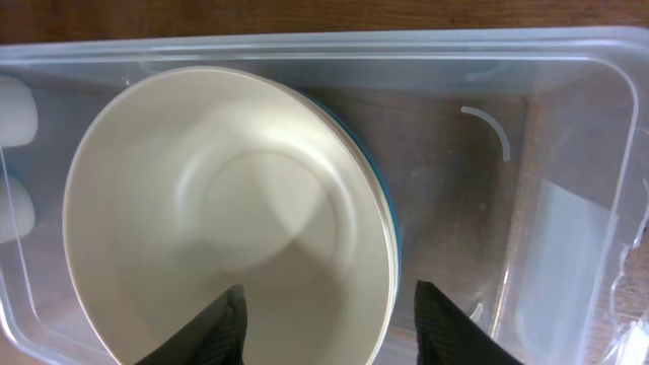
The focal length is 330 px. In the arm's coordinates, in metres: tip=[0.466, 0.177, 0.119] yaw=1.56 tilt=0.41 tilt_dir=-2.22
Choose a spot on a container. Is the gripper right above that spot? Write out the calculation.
Container: at (523, 223)
Where the gripper would land: (388, 201)
Gap right in the image: about 0.078 m
Gap up in the image: about -0.006 m
Image right, in the arm's axes = (cos(yaw), sin(yaw)) = (cos(1.56), sin(1.56)) = (0.011, 1.000)
Image up, in the arm's axes = (-sin(yaw), cos(yaw)) = (-1.000, 0.011)
Move = gap right * image right + gap up * image up = 0.078 * (0.011, 1.000) + (-0.006) * (-1.000, 0.011) = (0.007, 0.078) m
Target = tip + move = (0.466, 0.177) + (0.007, 0.078) = (0.473, 0.255) m
Distance to move = sqrt(0.007^2 + 0.078^2) = 0.078 m
Lined up (within 0.02 m)? 0.078 >= 0.02, so no
